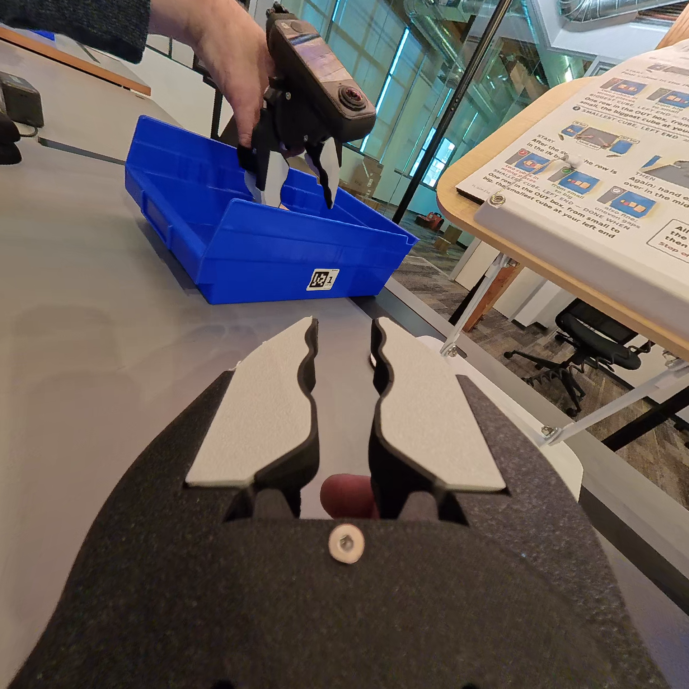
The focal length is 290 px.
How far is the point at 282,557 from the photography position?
47 mm

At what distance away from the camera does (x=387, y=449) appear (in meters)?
0.070

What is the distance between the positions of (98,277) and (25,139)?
0.504 m

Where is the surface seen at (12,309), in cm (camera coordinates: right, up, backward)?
(-21.4, 2.3, -18.6)

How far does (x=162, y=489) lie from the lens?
0.060 metres

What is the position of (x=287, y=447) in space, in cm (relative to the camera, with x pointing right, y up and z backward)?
(-1.4, -2.5, -6.9)

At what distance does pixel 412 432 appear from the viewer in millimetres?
74

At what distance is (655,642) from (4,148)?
712mm

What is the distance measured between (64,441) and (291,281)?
0.221m

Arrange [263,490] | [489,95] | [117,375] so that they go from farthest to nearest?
1. [489,95]
2. [117,375]
3. [263,490]

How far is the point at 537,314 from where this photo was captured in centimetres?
335.7

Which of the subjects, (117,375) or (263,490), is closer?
(263,490)

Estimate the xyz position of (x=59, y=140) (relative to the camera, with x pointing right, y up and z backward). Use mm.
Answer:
(-534, 383, -541)

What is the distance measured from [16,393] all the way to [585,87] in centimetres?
51.7

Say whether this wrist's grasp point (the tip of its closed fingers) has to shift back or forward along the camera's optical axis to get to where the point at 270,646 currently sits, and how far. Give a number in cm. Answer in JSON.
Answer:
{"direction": "back", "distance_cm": 10.4}

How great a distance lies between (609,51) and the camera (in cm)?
264.2

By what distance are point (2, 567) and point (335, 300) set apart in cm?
33.5

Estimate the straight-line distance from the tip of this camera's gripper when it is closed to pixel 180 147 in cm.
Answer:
34.7

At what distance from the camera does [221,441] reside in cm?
7.0

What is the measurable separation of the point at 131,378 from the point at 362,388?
0.176 metres

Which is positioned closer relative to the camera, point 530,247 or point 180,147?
point 530,247

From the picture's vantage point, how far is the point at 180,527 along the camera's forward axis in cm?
5.4

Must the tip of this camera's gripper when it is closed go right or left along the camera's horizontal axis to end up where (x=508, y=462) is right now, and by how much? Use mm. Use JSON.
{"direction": "right", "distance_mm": 37}

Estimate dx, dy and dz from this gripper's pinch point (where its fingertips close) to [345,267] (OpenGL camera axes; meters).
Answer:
(0.000, 0.084, -0.209)

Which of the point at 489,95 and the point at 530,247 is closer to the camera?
the point at 530,247

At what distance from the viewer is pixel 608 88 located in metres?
0.282

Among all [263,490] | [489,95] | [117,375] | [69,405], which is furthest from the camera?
[489,95]
